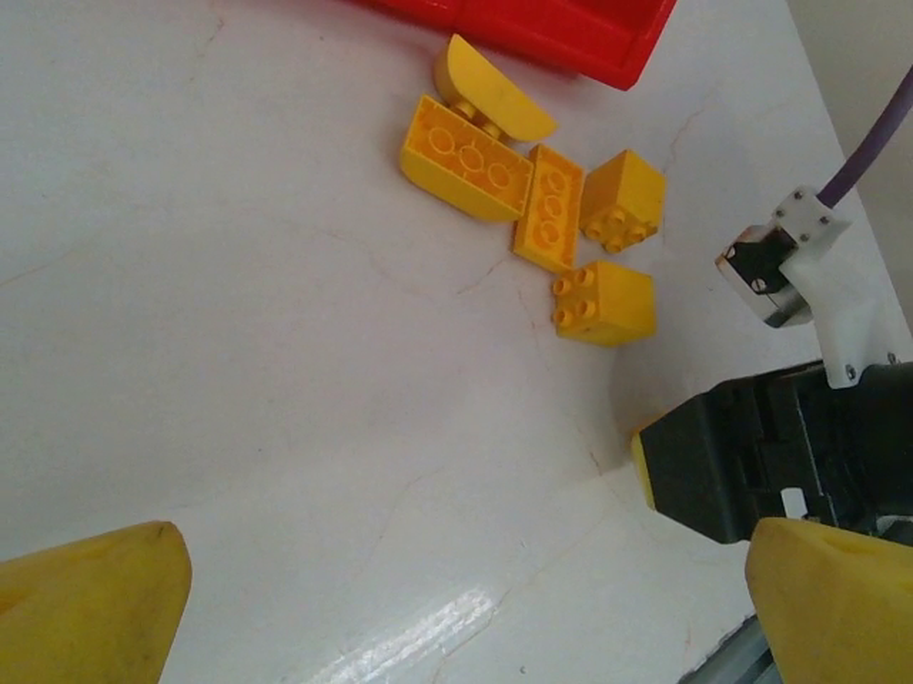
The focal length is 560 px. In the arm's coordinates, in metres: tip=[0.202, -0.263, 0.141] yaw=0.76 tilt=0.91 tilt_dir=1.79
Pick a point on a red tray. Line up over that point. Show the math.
Red tray: at (597, 39)
Where the gripper would land: (270, 531)
Error right in the picture ~ 0.137 m
Error up in the picture ~ 0.246 m
Picture right, in the arm's axes = (cos(yaw), sin(yaw)) = (cos(0.76), sin(0.76)) = (0.725, 0.689)
Picture up, in the arm's axes = (-sin(yaw), cos(yaw)) = (-0.689, 0.725)
Move = error right * picture right + error up * picture up = 0.137 * (0.725, 0.689) + 0.246 * (-0.689, 0.725) = (-0.070, 0.273) m
Goal = tip + move = (0.202, -0.263) + (-0.070, 0.273) = (0.132, 0.010) m
Length of the move = sqrt((-0.070)**2 + 0.273**2) = 0.282 m
Lined up before the move (within 0.02 m)? 0.282 >= 0.02, so no
